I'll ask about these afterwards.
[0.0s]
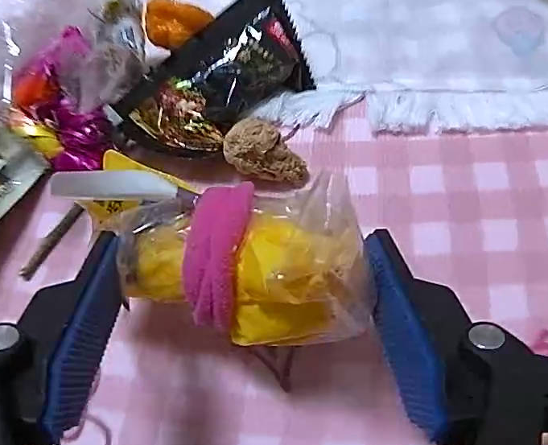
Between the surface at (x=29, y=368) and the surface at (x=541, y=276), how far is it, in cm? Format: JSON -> {"estimate_cm": 14.6}
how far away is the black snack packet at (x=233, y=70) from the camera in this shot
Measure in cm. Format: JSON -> {"estimate_cm": 19.2}
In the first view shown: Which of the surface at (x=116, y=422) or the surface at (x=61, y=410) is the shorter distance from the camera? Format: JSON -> {"estimate": "surface at (x=61, y=410)"}
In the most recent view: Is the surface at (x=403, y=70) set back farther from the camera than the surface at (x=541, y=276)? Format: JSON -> {"estimate": true}
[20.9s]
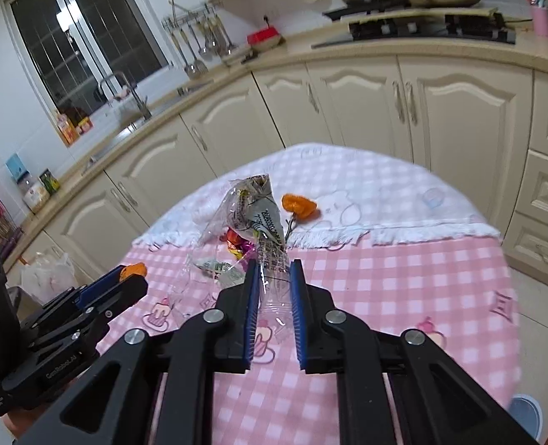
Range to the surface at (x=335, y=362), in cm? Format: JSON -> {"estimate_cm": 6.9}
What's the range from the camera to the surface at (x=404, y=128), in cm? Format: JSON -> {"estimate_cm": 74.7}
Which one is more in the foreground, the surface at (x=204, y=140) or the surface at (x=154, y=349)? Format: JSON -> {"estimate": "surface at (x=154, y=349)"}
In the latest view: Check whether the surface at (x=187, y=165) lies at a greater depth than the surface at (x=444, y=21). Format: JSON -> {"estimate": true}
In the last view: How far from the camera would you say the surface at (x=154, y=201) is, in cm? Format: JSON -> {"estimate_cm": 115.0}
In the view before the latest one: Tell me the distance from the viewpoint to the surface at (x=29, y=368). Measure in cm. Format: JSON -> {"estimate_cm": 7.6}
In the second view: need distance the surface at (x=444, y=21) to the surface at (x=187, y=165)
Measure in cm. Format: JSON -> {"estimate_cm": 128.0}
